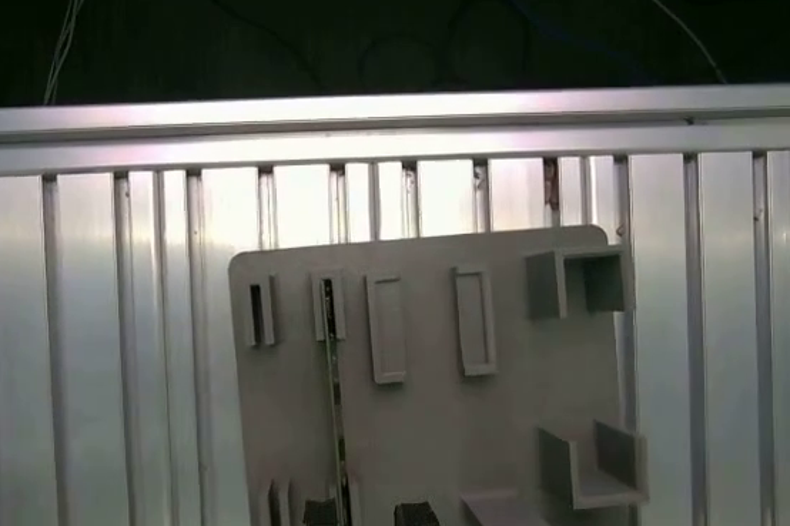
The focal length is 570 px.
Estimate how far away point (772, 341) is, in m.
0.317
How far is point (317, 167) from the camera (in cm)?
31.2
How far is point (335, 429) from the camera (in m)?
0.300
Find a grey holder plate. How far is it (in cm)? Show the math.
Pixel: (478, 338)
Edges: (246, 449), (619, 417)
Apparent size = √((619 - 246)² + (449 - 417)²) = 374 px
Actual size ≈ 20.5 cm
Distance from the camera = focal length × actual size / apparent size = 570 × 20.5 / 374 = 31.2 cm
